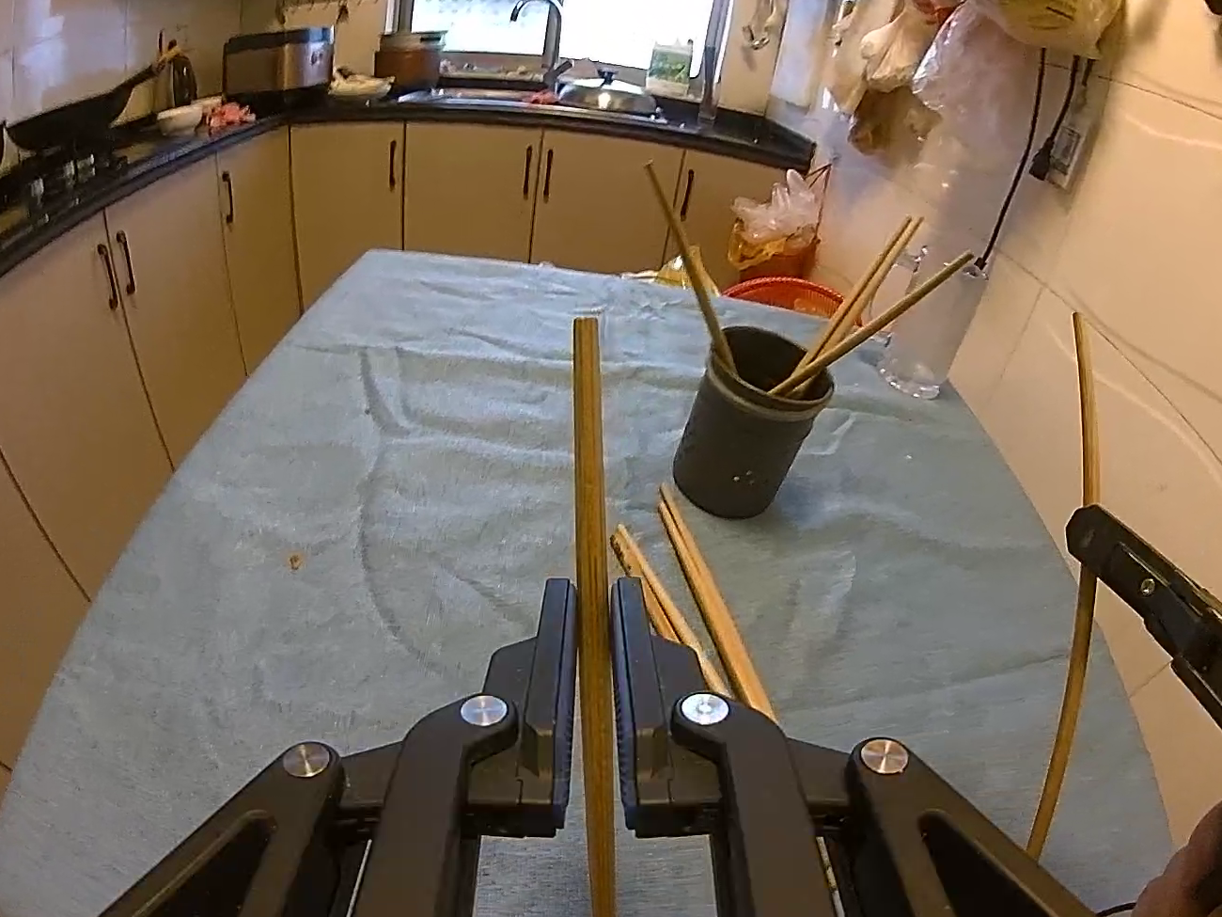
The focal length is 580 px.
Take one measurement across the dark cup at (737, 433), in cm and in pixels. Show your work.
Real span ≈ 12.5 cm
Edges: (697, 505), (790, 340)
Span in the image = sqrt((790 - 697)^2 + (505 - 340)^2) = 189 px
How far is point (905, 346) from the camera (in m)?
0.547
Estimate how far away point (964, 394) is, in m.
0.719
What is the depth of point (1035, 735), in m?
0.251
